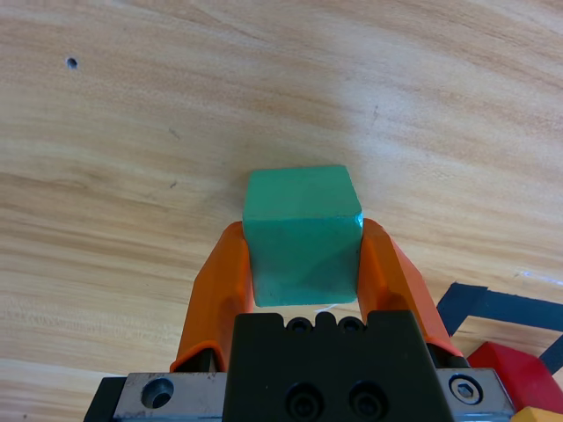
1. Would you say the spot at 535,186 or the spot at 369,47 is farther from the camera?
The spot at 535,186.
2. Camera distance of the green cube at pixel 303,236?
0.12 meters.
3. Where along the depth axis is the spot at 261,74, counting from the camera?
0.13 meters.
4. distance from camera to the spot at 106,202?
0.16 meters.
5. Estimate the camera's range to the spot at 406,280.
0.10 meters.
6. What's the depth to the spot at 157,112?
0.14 meters.
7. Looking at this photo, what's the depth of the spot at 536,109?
0.13 meters.
